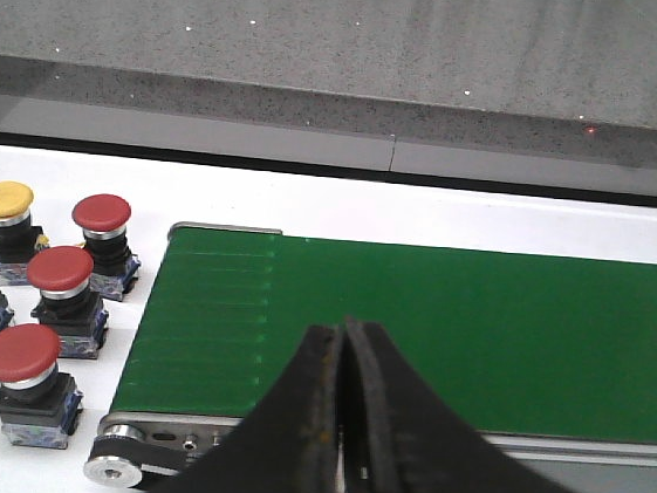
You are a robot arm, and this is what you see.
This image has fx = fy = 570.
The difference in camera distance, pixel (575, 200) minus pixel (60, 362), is 21 cm.
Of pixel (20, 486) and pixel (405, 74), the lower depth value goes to pixel (20, 486).
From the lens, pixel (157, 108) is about 56 cm away.
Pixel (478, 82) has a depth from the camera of 59 cm.
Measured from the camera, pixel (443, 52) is 64 cm away.
